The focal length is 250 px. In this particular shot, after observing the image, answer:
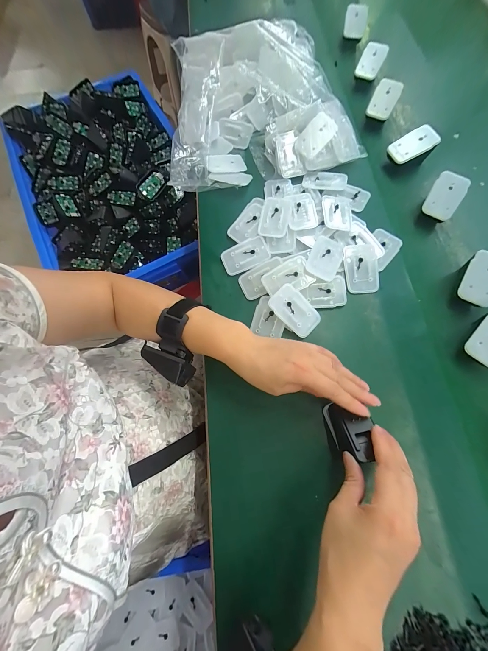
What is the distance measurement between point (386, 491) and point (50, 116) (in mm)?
935

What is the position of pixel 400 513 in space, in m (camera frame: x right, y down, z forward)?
(0.120, 0.143, 0.194)

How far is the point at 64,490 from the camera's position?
0.651 feet

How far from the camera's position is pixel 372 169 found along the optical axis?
16.63 inches

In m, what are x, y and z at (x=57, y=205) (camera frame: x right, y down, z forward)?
(-0.406, -0.264, 0.544)

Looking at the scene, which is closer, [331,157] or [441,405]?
[441,405]

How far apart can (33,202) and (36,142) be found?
15.5cm

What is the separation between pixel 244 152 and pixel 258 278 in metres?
0.246

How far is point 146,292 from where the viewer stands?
0.309m

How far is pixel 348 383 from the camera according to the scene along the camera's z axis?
10.80 inches

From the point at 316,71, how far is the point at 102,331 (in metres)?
0.529

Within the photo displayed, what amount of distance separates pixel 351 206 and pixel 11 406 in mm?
454

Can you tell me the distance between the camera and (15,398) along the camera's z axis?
180 mm

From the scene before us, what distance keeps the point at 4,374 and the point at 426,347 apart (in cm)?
42.9

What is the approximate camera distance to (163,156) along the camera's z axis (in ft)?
1.903

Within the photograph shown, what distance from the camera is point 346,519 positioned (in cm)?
20.8

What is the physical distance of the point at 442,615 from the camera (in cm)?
24.4

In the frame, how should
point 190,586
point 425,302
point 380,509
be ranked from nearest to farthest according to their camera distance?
point 380,509
point 425,302
point 190,586

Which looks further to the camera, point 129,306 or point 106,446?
point 129,306

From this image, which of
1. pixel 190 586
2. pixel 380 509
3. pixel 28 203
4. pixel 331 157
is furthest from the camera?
pixel 28 203

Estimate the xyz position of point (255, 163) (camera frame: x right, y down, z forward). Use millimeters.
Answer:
(19, -277, 424)

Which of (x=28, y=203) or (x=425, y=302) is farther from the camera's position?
(x=28, y=203)

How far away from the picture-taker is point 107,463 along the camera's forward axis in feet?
0.760
